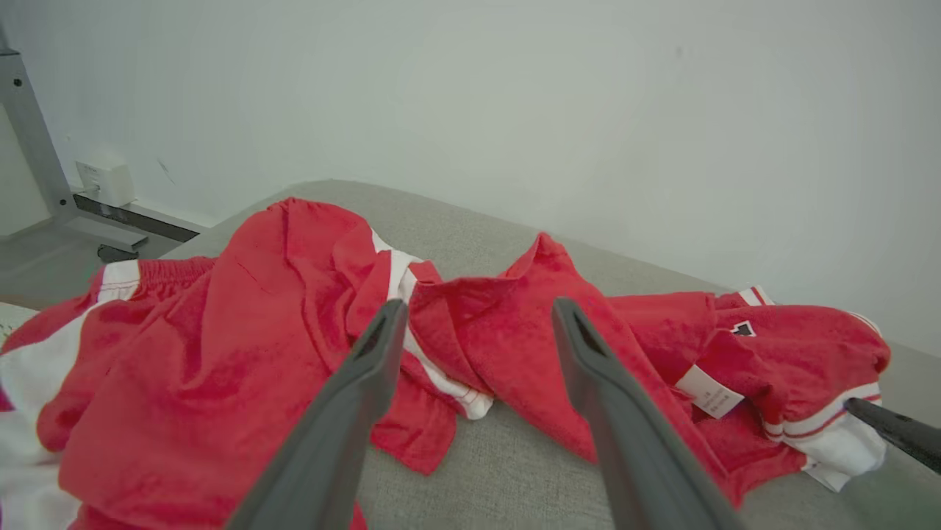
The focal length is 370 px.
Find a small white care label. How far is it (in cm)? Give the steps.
Pixel: (717, 400)
Endpoints: (682, 377), (731, 408)
Apparent size = sqrt((731 - 682)^2 + (408 - 377)^2) = 58 px
Actual size ≈ 3.2 cm
Depth = focal length * actual size / apparent size = 370 * 3.2 / 58 = 20.4 cm
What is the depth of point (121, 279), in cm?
20.3
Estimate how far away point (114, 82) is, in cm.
63.7
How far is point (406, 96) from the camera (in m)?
0.568
